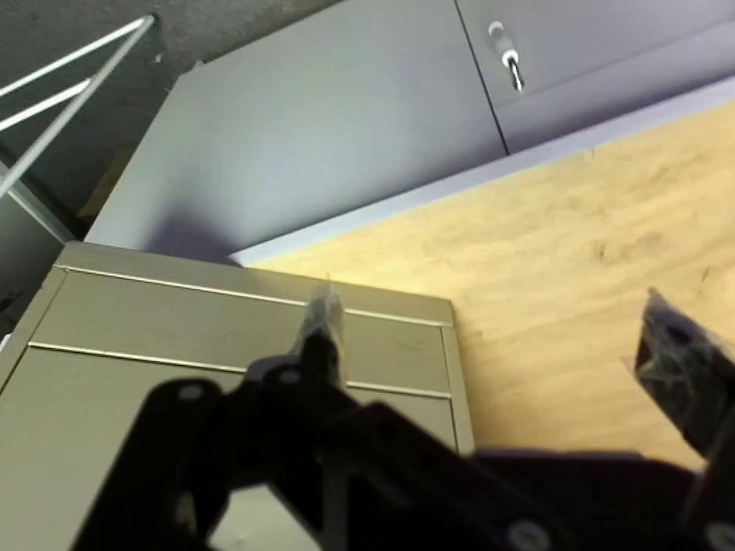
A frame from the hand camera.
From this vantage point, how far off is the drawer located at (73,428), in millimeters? 403
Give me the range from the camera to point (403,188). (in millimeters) 563
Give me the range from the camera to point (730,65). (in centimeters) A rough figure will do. 48
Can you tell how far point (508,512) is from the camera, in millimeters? 71
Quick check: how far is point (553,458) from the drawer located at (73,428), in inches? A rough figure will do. 16
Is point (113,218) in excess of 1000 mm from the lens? No
